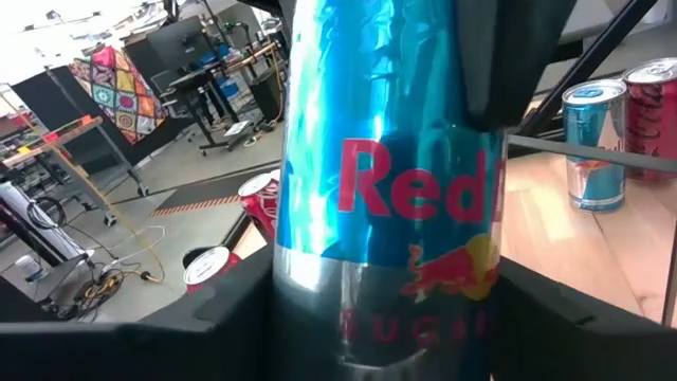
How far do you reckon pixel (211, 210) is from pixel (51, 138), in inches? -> about 72.8 in
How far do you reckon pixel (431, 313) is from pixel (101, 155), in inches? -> about 187.3 in
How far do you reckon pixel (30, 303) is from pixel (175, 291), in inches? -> about 33.6 in
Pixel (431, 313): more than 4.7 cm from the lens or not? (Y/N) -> Y
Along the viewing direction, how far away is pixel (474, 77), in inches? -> about 2.5 in
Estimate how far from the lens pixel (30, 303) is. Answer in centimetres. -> about 206.7 cm
